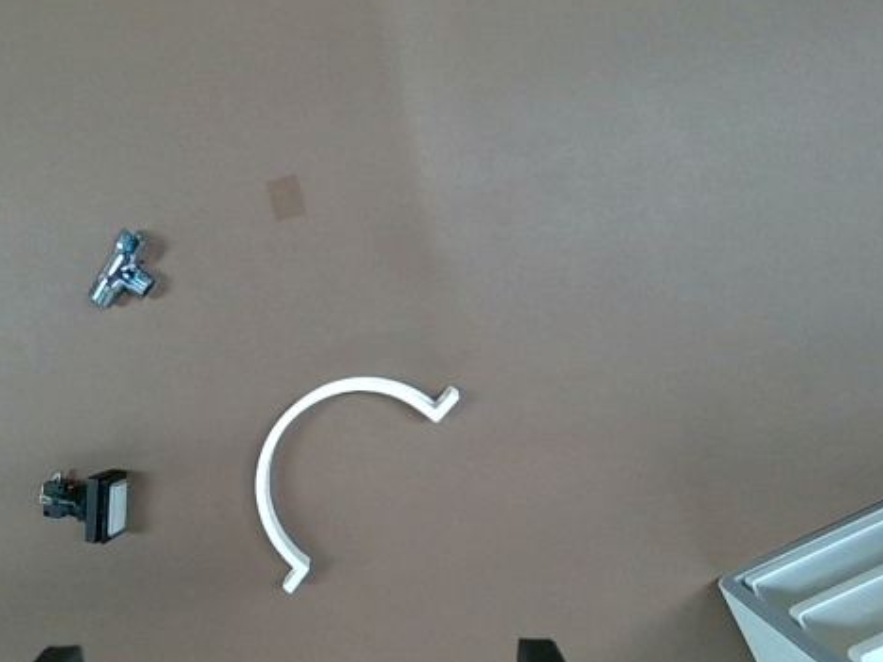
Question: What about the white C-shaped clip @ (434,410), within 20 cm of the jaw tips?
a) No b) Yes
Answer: a) No

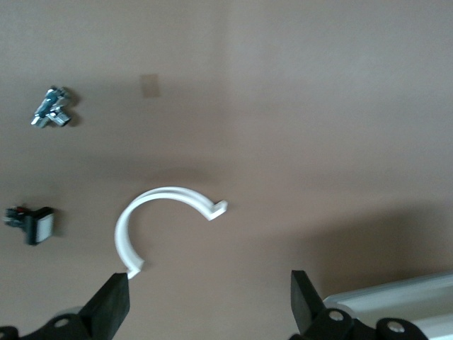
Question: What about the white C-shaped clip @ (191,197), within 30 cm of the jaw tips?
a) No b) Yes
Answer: b) Yes

